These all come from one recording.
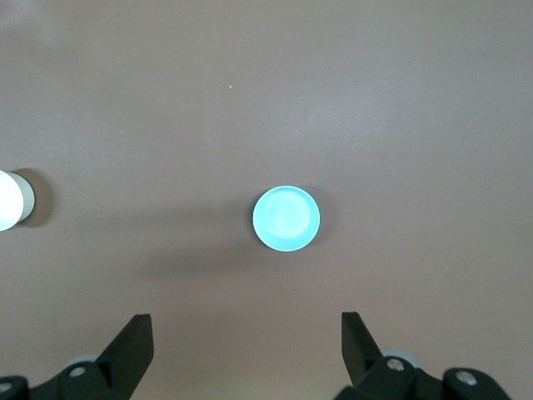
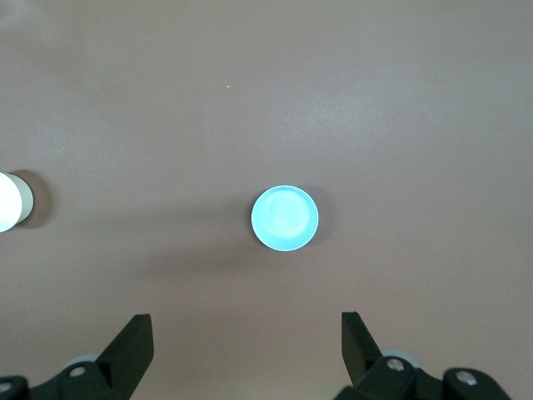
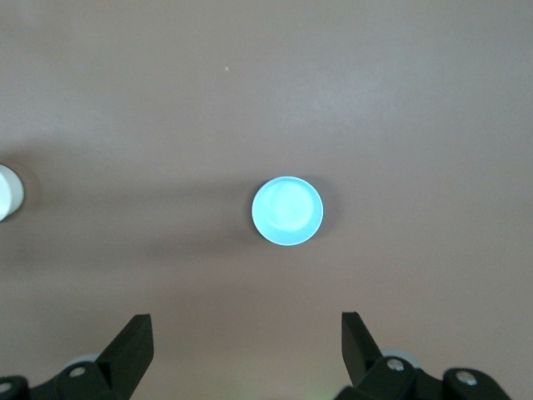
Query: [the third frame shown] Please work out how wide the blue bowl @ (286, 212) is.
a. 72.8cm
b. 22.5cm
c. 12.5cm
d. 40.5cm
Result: c
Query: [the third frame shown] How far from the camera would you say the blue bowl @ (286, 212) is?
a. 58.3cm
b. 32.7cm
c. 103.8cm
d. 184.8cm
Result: a
